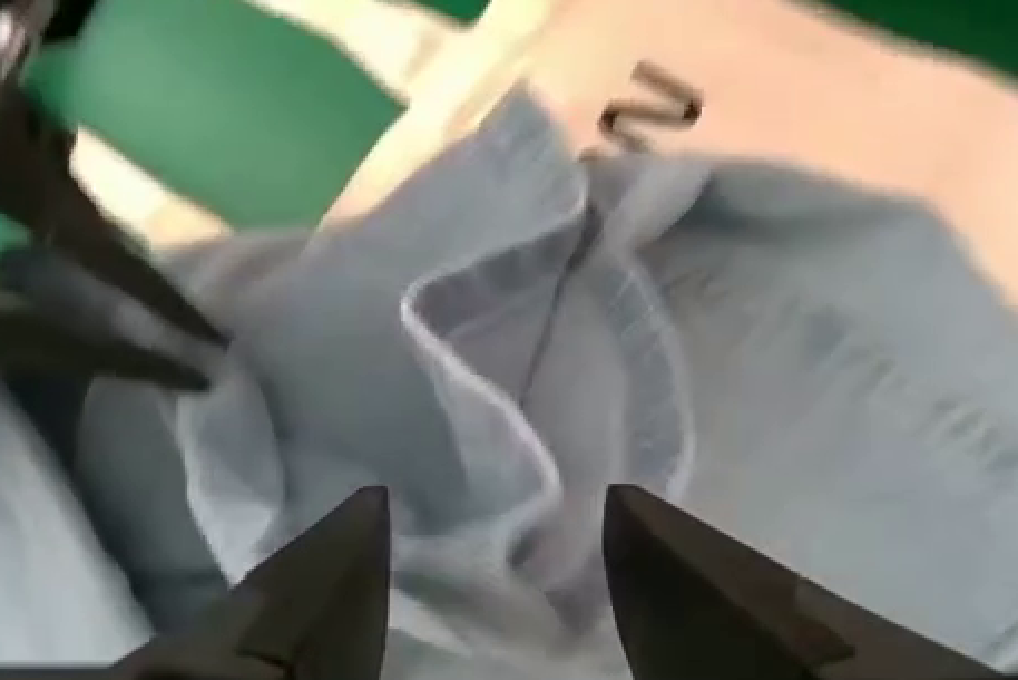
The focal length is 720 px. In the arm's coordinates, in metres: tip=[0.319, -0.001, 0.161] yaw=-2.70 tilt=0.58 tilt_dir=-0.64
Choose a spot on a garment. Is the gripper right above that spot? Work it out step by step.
Garment: pixel (488, 482)
Going straight down, the gripper lands at: (582, 520)
Gap right in the picture ≈ -0.026 m
Gap up in the picture ≈ 0.011 m
Picture right, in the arm's axes = (cos(yaw), sin(yaw)) = (cos(-2.70), sin(-2.70)) = (-0.904, -0.427)
Picture up, in the arm's axes = (-sin(yaw), cos(yaw)) = (0.427, -0.904)
Move = gap right × picture right + gap up × picture up = -0.026 × (-0.904, -0.427) + 0.011 × (0.427, -0.904) = (0.028, 0.001) m
Goal = tip + move = (0.319, -0.001) + (0.028, 0.001) = (0.347, 0.000) m
Distance to move = √(0.028² + 0.001²) = 0.028 m
Lined up (within 0.02 m)? 0.028 ≥ 0.02, so no
